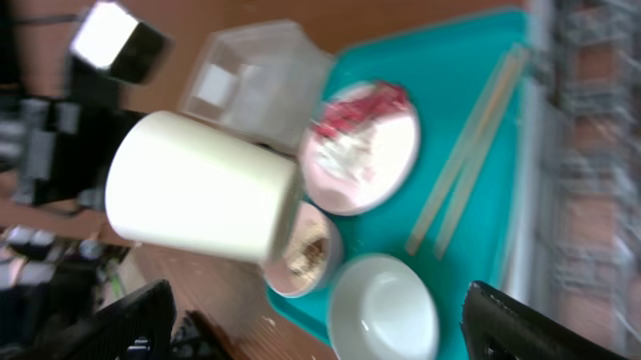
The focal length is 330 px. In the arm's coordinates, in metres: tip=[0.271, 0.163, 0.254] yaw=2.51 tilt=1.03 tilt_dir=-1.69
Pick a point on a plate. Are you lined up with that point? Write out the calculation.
Plate: pixel (346, 198)
Spot straight below the gripper: (511, 313)
Error right in the image: about -0.168 m
Error up in the image: about 0.145 m
Image right, in the arm's axes = (cos(yaw), sin(yaw)) = (cos(2.51), sin(2.51)) = (-0.807, 0.590)
Image up, in the arm's axes = (-sin(yaw), cos(yaw)) = (-0.590, -0.807)
Move = error right * image right + error up * image up = -0.168 * (-0.807, 0.590) + 0.145 * (-0.590, -0.807) = (0.050, -0.216) m
Target = tip + move = (0.271, 0.163) + (0.050, -0.216) = (0.321, -0.053) m
Distance to move = sqrt(0.050^2 + (-0.216)^2) = 0.222 m
Lined up (within 0.02 m)? 0.222 >= 0.02, so no
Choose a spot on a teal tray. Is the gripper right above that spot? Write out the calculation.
Teal tray: pixel (437, 59)
Spot straight below the gripper: (511, 313)
Error right in the image: about -0.023 m
Error up in the image: about 0.302 m
Image right, in the arm's axes = (cos(yaw), sin(yaw)) = (cos(2.51), sin(2.51)) = (-0.807, 0.590)
Image up, in the arm's axes = (-sin(yaw), cos(yaw)) = (-0.590, -0.807)
Move = error right * image right + error up * image up = -0.023 * (-0.807, 0.590) + 0.302 * (-0.590, -0.807) = (-0.160, -0.257) m
Target = tip + move = (0.271, 0.163) + (-0.160, -0.257) = (0.111, -0.094) m
Distance to move = sqrt((-0.160)^2 + (-0.257)^2) = 0.303 m
Lined up (within 0.02 m)? 0.303 >= 0.02, so no
